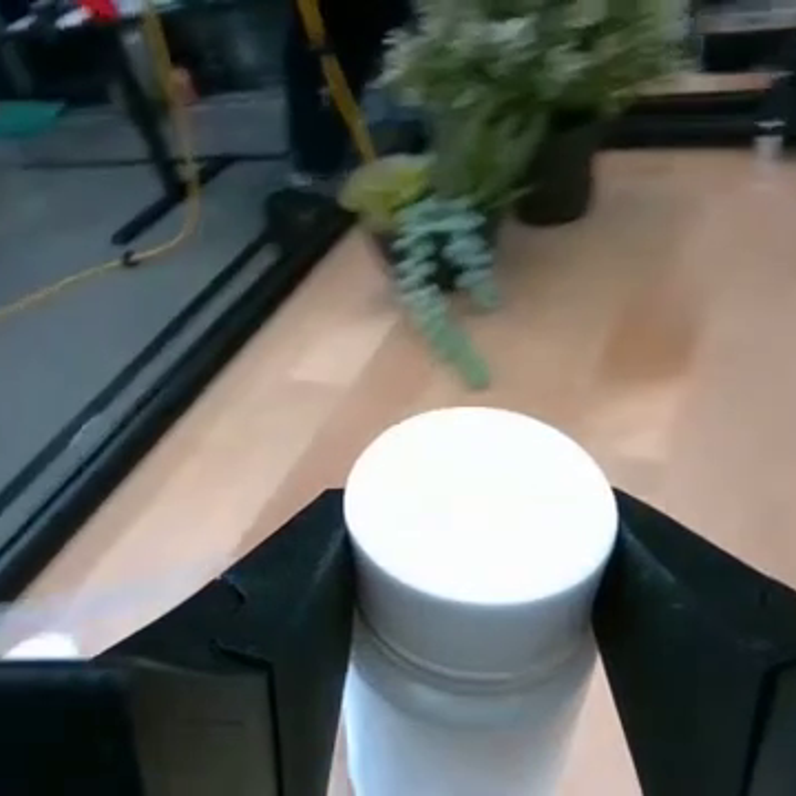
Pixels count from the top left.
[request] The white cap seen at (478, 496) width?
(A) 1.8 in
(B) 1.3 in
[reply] B
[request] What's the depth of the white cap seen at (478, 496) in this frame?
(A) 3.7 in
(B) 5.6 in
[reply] A
